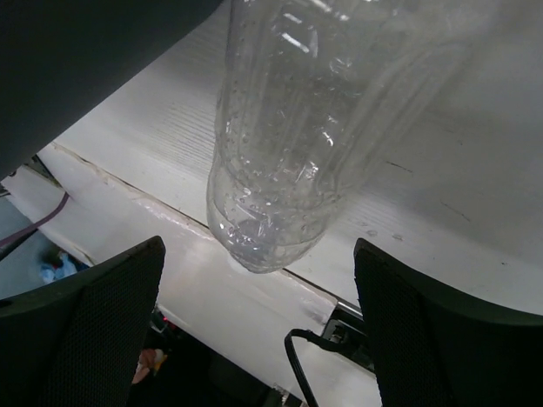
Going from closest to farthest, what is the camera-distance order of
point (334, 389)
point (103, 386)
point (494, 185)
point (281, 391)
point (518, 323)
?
point (518, 323)
point (103, 386)
point (494, 185)
point (334, 389)
point (281, 391)

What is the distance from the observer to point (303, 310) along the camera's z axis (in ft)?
1.092

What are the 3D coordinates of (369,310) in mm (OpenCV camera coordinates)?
(36, 39, 123)

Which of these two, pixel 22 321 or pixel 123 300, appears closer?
pixel 22 321

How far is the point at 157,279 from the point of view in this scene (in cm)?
14.0

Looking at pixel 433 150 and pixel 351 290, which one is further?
pixel 351 290

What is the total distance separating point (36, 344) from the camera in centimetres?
6.8

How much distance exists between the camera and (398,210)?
0.577 feet

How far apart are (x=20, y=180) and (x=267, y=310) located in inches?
20.84

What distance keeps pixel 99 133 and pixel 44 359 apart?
27.6cm

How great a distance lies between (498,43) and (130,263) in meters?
0.136

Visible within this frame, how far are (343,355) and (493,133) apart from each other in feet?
0.996

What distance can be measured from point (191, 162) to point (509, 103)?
19.9cm

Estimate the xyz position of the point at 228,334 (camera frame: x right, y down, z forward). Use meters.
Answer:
(-0.077, 0.234, 0.606)

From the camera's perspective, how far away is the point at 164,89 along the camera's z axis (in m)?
0.209

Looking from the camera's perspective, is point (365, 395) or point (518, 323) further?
point (365, 395)

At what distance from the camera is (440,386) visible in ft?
0.234

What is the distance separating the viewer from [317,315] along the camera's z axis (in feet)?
1.055

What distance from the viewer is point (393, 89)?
12.9cm

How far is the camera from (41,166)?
470 millimetres

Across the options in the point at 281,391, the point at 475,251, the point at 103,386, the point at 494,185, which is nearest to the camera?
the point at 103,386

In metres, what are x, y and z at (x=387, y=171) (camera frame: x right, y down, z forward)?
(0.055, -0.015, 0.162)

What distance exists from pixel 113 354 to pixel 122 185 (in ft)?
0.947
